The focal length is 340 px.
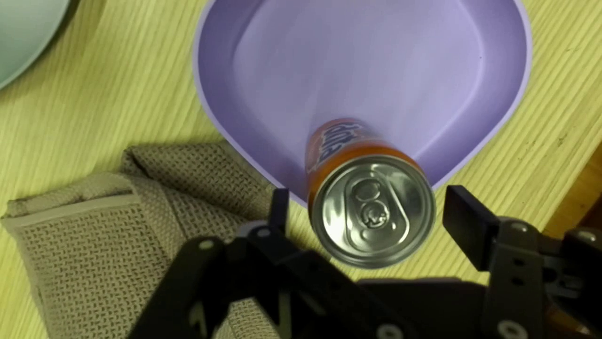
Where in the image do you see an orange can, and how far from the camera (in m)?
[372,198], 0.157 m

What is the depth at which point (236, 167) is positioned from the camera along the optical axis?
0.806 ft

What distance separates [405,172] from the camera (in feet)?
0.503

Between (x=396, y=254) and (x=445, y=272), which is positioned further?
(x=445, y=272)

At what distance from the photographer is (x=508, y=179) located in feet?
0.867

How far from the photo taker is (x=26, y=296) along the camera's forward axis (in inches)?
10.83

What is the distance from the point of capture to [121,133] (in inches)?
9.70

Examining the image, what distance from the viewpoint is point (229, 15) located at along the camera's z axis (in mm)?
215

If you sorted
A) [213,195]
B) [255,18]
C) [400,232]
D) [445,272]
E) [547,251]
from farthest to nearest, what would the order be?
[445,272] → [213,195] → [255,18] → [400,232] → [547,251]

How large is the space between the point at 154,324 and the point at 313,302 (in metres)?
0.038

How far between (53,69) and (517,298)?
286 mm

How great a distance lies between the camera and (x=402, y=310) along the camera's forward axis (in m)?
0.086

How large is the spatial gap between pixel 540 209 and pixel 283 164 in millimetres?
204

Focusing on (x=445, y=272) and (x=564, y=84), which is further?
(x=445, y=272)

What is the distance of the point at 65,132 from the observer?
0.803 ft

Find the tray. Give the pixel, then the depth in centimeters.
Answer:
[361, 57], 23.9 centimeters

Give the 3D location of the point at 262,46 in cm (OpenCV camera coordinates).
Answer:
(-2.8, -8.3, 23.2)

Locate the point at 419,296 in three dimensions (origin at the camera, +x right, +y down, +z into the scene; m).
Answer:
(0.031, 0.034, 0.092)

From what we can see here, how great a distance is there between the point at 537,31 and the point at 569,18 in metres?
0.022

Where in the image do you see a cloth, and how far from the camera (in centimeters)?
(93, 254), 24.6 centimeters
